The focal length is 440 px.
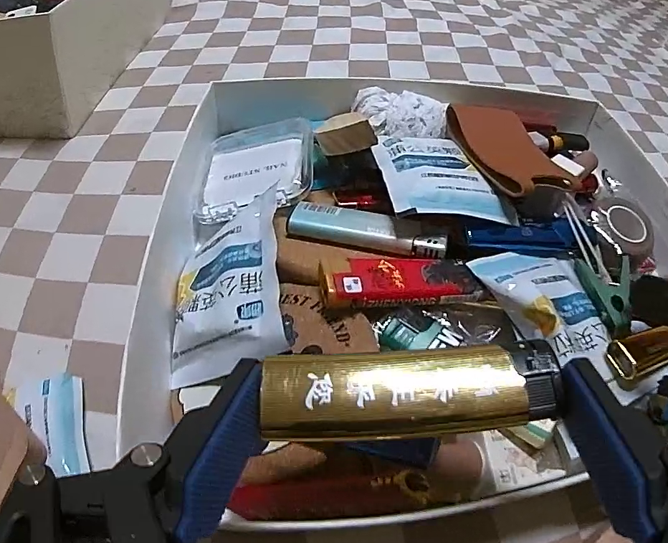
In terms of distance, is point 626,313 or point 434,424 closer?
point 434,424

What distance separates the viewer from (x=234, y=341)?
174mm

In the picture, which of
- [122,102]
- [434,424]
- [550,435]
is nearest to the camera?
[434,424]

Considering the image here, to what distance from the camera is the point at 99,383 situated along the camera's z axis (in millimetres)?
192

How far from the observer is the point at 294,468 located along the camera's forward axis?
14.8 cm

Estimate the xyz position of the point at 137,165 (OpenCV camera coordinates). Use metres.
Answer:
(-0.147, -0.075, 0.296)

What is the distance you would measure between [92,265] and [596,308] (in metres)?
0.279

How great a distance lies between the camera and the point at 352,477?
0.135m

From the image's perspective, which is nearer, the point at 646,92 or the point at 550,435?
the point at 550,435

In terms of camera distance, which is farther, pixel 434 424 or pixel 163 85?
pixel 163 85

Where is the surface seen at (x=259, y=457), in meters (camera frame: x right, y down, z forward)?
(-0.030, 0.069, 0.154)

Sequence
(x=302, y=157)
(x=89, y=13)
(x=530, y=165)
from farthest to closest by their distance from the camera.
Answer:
(x=89, y=13)
(x=302, y=157)
(x=530, y=165)

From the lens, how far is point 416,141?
25.5 centimetres

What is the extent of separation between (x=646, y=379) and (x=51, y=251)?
33.8 centimetres

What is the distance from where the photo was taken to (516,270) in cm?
19.7

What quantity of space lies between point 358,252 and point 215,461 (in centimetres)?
14.2

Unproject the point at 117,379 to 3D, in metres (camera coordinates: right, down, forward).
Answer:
(-0.109, 0.053, 0.195)

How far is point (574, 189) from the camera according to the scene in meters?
0.204

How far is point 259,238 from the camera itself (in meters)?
0.202

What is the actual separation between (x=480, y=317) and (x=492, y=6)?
56.3 cm

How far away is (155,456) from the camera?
0.256 ft

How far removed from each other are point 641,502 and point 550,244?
0.175 m

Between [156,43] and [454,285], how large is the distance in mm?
435
